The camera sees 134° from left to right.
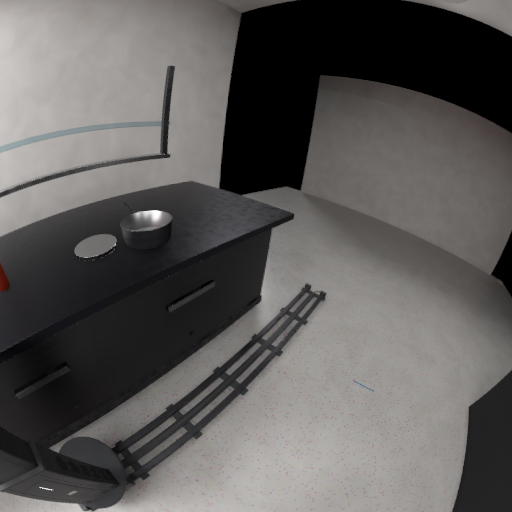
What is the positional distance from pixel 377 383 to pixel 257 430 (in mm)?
1071

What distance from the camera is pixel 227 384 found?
1356 mm

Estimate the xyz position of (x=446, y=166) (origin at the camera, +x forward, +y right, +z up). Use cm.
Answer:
(383.0, 500.1, 234.9)

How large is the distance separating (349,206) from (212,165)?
4.46 m

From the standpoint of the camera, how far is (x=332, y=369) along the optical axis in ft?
5.13

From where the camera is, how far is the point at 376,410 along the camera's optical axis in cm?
120.8

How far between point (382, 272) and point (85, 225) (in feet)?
12.14

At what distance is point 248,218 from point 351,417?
1.68 metres

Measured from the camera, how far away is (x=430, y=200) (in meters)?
4.46

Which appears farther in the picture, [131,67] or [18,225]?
[131,67]

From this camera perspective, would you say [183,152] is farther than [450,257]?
No

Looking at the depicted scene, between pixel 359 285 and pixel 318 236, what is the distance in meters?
1.43

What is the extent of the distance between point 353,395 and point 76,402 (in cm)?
192.6

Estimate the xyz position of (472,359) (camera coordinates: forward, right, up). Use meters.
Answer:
(1.498, 2.654, -1.269)

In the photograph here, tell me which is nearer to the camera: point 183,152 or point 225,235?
point 225,235

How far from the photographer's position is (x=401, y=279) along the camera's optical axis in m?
2.91

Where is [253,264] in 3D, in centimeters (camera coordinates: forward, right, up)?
(182.6, -2.1, -7.1)

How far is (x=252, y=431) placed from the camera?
108.8 centimetres

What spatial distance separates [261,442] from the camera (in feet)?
3.36

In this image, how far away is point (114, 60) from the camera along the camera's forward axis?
1.35 meters

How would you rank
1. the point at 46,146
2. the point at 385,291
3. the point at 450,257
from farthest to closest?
the point at 450,257 > the point at 385,291 > the point at 46,146

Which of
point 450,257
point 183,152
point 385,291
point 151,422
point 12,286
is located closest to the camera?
point 12,286

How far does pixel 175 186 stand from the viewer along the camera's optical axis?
2.16 metres
